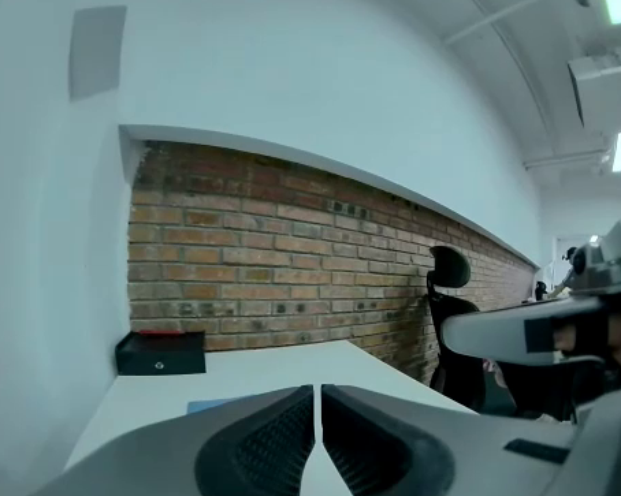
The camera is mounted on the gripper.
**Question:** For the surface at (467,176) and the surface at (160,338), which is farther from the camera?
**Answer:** Farther: the surface at (467,176)

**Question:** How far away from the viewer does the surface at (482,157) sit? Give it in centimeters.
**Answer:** That's 127.5 centimetres.

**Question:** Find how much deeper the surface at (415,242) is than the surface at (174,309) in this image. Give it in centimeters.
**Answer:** 48.9 centimetres more distance.

